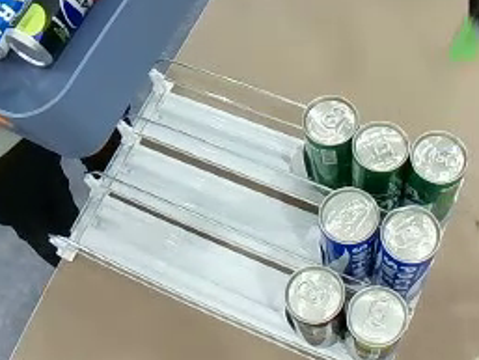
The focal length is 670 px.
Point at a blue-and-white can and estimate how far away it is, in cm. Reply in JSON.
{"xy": [412, 232], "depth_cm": 55.7}
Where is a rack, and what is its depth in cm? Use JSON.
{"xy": [200, 211], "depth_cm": 72.8}
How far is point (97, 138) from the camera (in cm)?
53.7
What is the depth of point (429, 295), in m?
0.675
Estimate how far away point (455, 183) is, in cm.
58.5
